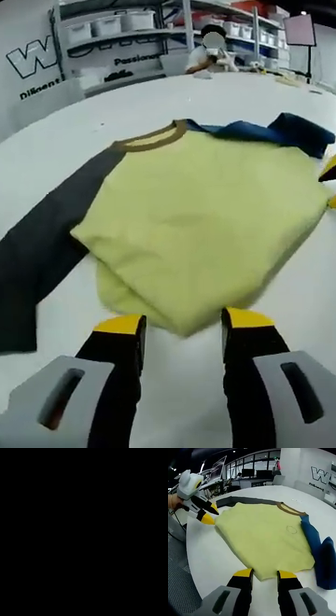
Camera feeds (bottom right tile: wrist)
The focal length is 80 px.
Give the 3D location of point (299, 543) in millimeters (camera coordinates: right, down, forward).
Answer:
(113, 26, 155)

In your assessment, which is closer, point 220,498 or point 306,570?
point 306,570

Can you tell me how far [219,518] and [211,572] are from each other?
0.553 feet

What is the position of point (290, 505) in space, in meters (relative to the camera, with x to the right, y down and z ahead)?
(0.184, -0.135, 0.323)

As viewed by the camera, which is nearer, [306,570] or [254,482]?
[306,570]

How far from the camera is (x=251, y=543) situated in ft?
0.528

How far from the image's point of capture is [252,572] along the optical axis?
111mm

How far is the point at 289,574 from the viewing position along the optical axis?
3.29 inches

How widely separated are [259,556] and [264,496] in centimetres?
38.8

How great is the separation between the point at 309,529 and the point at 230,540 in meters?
0.205

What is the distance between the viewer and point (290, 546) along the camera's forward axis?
0.149 metres

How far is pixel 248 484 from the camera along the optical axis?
193.0 cm

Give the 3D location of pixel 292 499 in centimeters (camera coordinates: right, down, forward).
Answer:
(25.3, -22.0, 40.6)

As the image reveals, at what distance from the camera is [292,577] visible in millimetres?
75

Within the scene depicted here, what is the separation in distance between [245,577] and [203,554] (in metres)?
0.129

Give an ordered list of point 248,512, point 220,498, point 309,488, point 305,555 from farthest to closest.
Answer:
point 309,488 > point 220,498 > point 248,512 > point 305,555

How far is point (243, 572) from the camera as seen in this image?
9.8 centimetres

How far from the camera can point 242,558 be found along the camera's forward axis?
13.7 cm

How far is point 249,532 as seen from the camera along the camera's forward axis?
0.604 feet

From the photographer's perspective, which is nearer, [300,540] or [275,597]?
[275,597]

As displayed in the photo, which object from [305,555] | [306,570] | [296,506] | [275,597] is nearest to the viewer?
[275,597]

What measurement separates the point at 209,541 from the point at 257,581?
0.154 metres

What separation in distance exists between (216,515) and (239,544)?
0.649 feet
